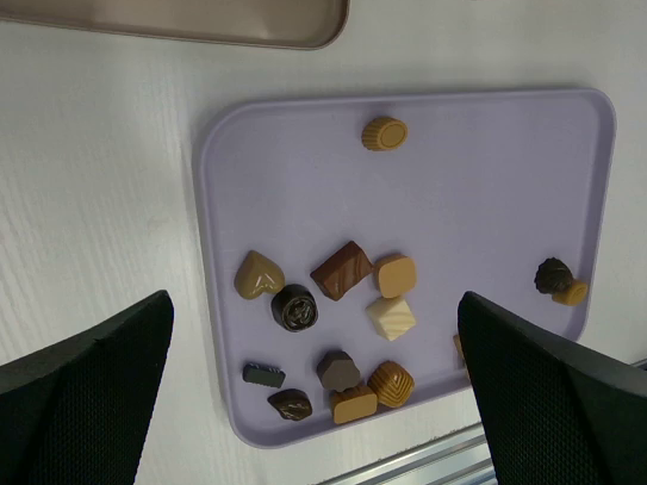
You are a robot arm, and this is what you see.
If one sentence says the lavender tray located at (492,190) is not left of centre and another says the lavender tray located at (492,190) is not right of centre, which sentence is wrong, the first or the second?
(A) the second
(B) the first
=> (A)
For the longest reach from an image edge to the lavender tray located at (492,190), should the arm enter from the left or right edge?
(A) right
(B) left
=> (B)
